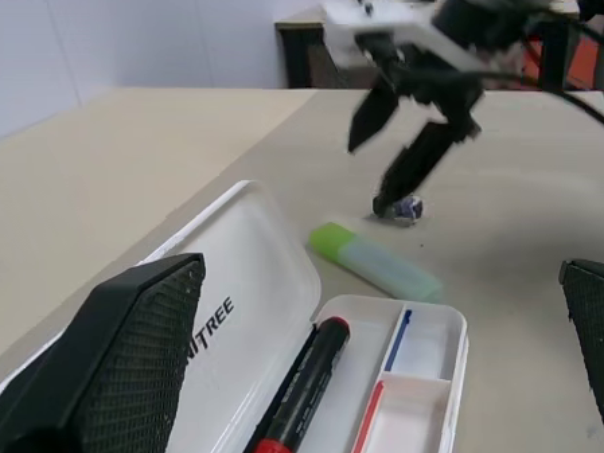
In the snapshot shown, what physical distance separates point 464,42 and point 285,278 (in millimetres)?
172

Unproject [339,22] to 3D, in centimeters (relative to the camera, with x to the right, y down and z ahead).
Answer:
(2.1, -11.3, 29.5)

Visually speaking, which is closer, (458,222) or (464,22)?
(464,22)

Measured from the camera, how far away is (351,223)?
0.421 metres

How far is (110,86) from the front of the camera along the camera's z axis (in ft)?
3.013

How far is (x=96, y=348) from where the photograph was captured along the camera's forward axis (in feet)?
0.217

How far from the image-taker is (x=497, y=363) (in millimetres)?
271

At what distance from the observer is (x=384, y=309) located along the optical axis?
0.314m

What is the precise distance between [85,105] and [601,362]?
2.957 ft

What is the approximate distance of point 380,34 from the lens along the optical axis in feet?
0.971

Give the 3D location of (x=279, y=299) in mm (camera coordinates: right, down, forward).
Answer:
(-13, 41, 298)

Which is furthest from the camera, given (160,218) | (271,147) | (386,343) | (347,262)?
(271,147)

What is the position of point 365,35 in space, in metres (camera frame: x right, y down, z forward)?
(0.035, -0.106, 0.295)

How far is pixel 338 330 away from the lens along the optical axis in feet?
0.964

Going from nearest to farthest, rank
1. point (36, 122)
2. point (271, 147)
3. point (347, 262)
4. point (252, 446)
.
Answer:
point (252, 446) < point (347, 262) < point (271, 147) < point (36, 122)

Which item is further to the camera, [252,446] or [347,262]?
[347,262]

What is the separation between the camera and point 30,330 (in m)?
0.352

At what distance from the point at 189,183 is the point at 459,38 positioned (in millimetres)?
322

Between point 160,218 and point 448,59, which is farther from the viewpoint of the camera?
point 160,218

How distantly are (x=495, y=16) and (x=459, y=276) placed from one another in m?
0.161

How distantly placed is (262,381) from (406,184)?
0.160 metres

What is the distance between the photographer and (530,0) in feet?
0.921
